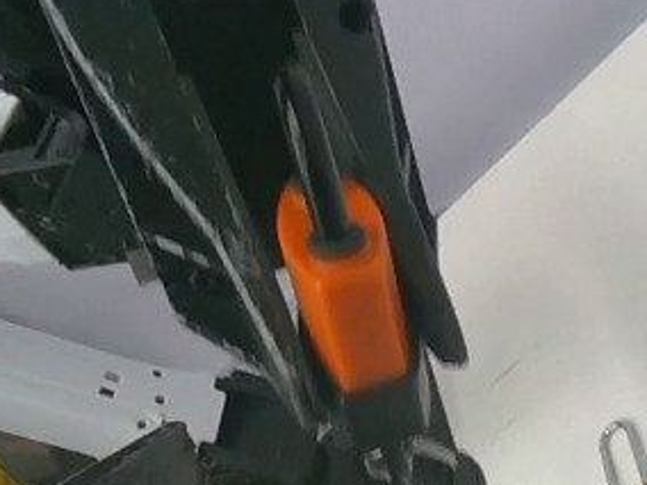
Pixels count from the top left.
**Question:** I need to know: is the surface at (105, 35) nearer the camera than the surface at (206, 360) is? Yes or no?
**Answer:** Yes

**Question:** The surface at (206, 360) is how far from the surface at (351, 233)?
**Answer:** Around 79.3 cm

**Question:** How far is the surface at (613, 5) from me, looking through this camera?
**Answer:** Around 76.0 cm

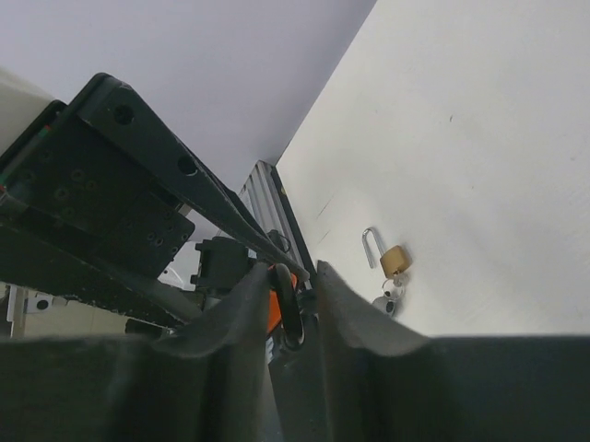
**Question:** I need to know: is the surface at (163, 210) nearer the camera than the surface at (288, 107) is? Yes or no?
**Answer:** Yes

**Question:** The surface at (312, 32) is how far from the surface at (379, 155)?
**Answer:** Around 31.9 cm

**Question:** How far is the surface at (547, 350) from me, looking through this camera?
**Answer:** Around 3.3 cm

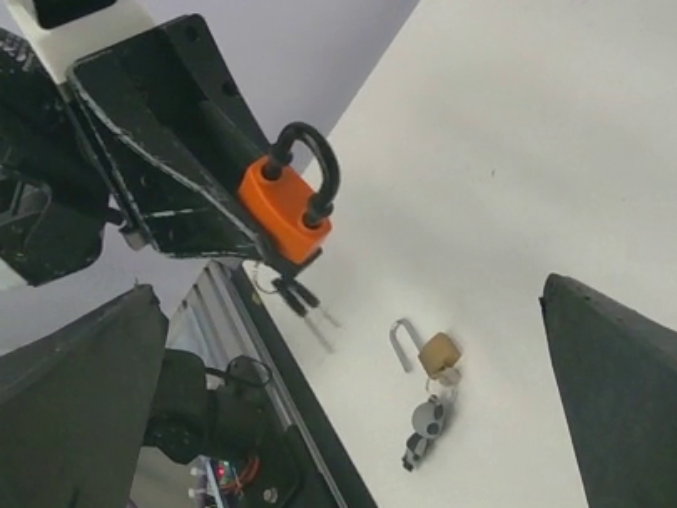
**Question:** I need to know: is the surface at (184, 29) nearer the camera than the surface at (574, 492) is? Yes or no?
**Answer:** Yes

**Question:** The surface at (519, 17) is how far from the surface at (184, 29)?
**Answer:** Around 42.9 cm

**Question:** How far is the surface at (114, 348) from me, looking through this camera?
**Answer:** Around 12.0 cm

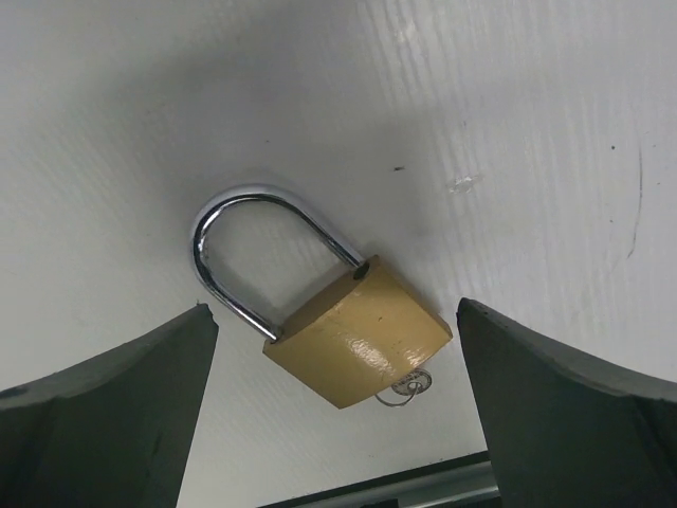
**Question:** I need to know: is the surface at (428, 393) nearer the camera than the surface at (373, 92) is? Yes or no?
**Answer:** No

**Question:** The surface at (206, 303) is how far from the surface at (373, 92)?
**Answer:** Around 11.1 cm

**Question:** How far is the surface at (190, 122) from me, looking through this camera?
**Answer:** Around 14.2 cm

